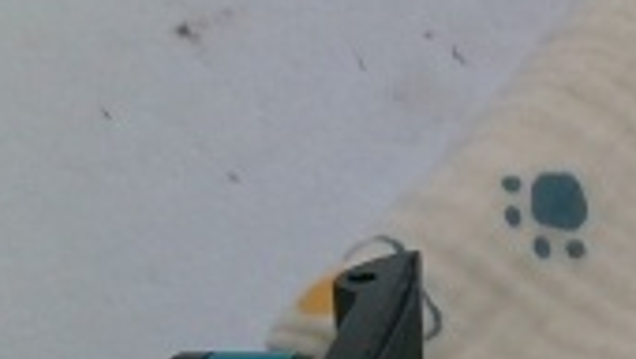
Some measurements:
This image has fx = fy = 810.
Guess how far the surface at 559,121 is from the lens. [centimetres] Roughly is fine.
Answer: 13 cm.
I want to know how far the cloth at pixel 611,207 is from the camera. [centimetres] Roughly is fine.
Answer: 12 cm.
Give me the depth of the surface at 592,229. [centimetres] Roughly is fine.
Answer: 11 cm.
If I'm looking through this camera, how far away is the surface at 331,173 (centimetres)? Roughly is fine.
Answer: 16 cm.
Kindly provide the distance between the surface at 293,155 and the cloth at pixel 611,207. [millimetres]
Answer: 69 mm.
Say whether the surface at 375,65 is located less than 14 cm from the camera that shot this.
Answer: No.
